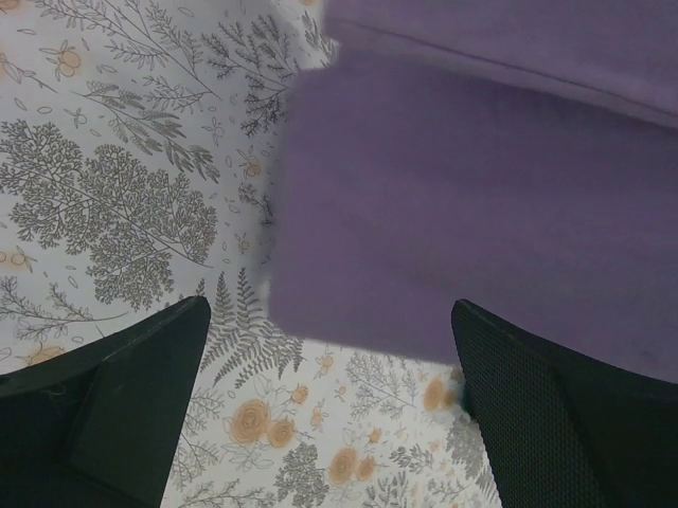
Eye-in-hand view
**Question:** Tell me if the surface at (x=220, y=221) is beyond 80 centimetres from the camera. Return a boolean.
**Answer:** False

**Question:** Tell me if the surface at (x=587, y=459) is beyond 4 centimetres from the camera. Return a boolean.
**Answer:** True

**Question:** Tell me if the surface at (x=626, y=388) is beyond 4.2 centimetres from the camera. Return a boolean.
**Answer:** True

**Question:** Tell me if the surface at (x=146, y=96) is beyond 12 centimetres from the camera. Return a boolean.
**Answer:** True

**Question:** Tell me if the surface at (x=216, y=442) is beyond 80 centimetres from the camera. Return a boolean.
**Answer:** False

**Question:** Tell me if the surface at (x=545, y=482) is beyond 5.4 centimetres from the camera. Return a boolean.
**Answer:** True

